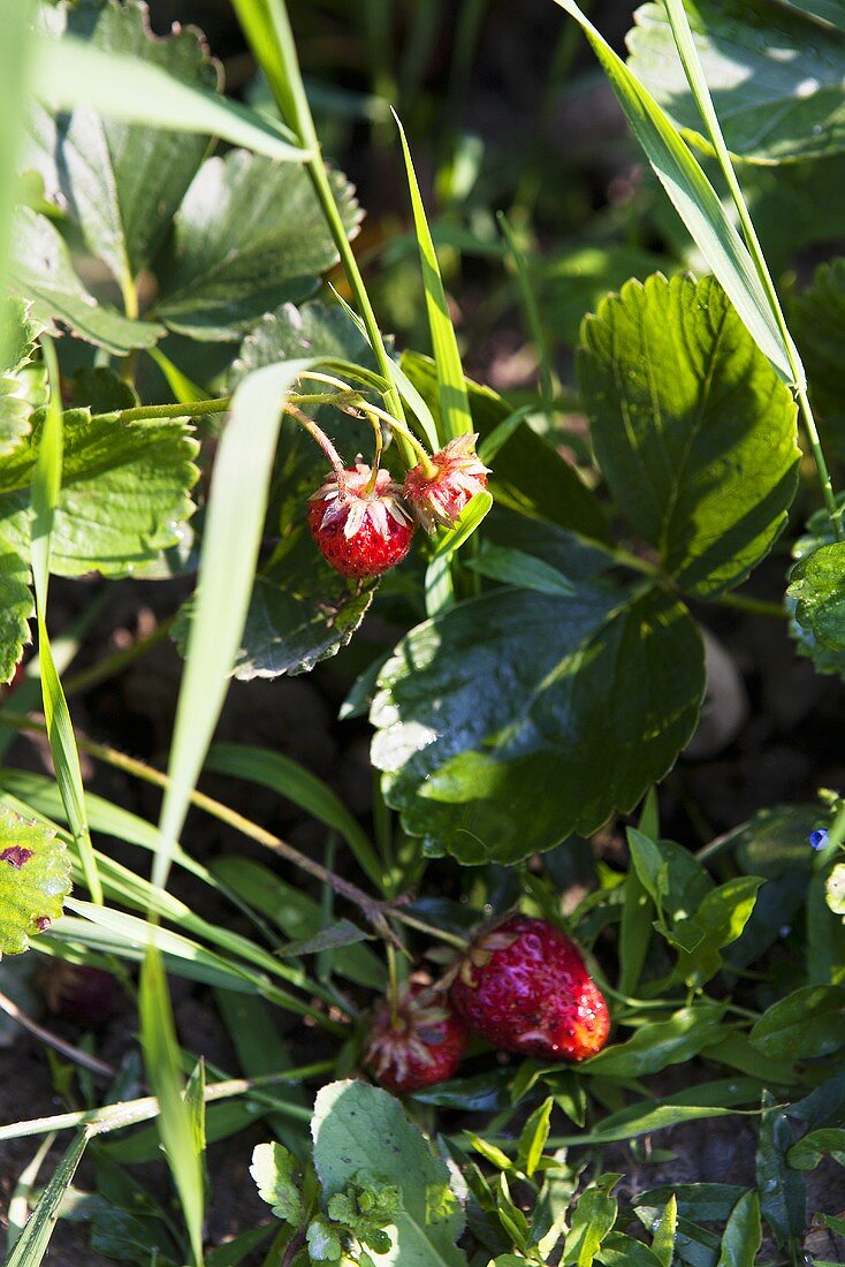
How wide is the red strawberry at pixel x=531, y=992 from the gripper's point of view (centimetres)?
2.2 centimetres.

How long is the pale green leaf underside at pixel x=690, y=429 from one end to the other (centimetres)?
5.6 centimetres.

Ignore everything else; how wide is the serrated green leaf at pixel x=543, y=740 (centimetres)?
4.7 centimetres.

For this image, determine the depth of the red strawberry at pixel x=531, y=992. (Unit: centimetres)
28.6 centimetres.

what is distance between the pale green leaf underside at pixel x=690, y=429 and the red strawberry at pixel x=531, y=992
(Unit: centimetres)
10.3 centimetres.

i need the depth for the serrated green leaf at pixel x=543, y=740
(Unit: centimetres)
30.2 centimetres.

